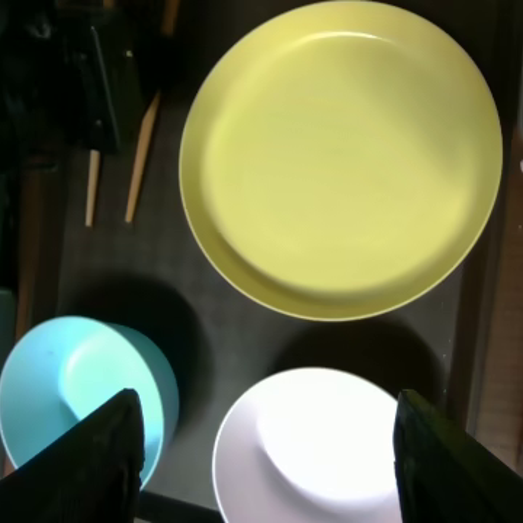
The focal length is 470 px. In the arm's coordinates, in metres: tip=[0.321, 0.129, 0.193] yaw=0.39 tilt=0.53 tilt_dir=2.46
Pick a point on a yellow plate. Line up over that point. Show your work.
Yellow plate: pixel (343, 144)
Where the gripper would land: (352, 328)
Error right in the image: about -0.005 m
Error up in the image: about 0.111 m
Image right, in the arm's axes = (cos(yaw), sin(yaw)) = (cos(0.39), sin(0.39)) = (0.925, 0.380)
Image up, in the arm's axes = (-sin(yaw), cos(yaw)) = (-0.380, 0.925)
Move = error right * image right + error up * image up = -0.005 * (0.925, 0.380) + 0.111 * (-0.380, 0.925) = (-0.047, 0.101) m
Target = tip + move = (0.321, 0.129) + (-0.047, 0.101) = (0.274, 0.230) m
Distance to move = sqrt((-0.047)^2 + 0.101^2) = 0.111 m
Lined up already (within 0.02 m)? 0.111 >= 0.02, so no
